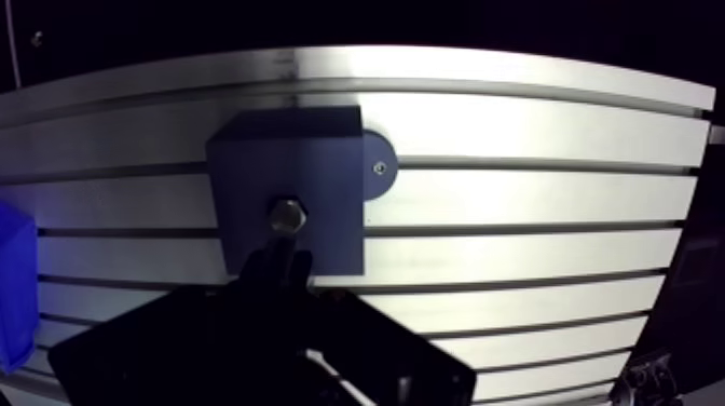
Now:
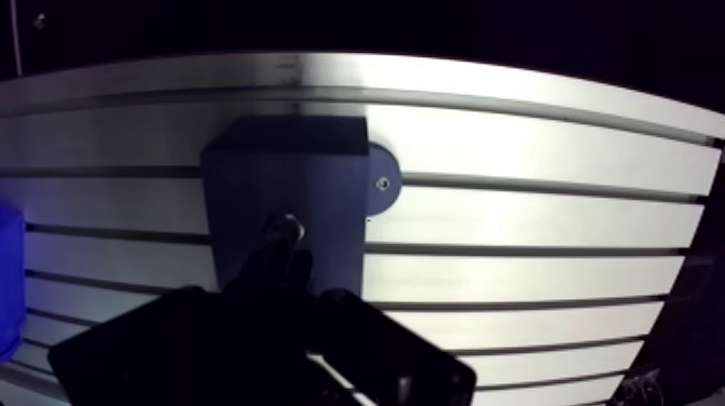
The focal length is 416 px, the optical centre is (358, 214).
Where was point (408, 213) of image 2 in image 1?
[404, 195]
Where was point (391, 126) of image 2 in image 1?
[384, 113]
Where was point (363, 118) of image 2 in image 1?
[357, 106]
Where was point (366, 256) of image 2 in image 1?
[365, 240]
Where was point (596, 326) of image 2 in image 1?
[598, 302]
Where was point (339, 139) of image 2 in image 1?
[334, 126]
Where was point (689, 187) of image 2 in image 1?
[681, 159]
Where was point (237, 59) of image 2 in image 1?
[235, 57]
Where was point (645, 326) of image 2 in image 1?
[648, 301]
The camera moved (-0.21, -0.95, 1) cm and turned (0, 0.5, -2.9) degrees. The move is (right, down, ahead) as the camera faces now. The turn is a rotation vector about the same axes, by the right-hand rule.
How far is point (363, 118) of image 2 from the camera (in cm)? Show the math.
Match in image 1: (357, 106)
Lens distortion: small
Corrected for the turn = (357, 106) rotated by (0, -0.5, 2.9) degrees = (359, 106)
Parallax in y = 106 − 118 = -12 px
Pixels from centre = 106 − 214 = -108 px
Depth = (focal length × move down − pixels from centre × move ahead) ÷ parallax = (416 × (-0.95) − (-108) × 1) ÷ (-12) = (-395.2 − (-108)) ÷ (-12) = -287.2 ÷ (-12) = 23.9 cm
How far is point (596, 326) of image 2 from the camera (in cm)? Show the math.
Match in image 1: (598, 302)
Lens distortion: too large to triangulate
Estimated depth ≈ 31.1 cm
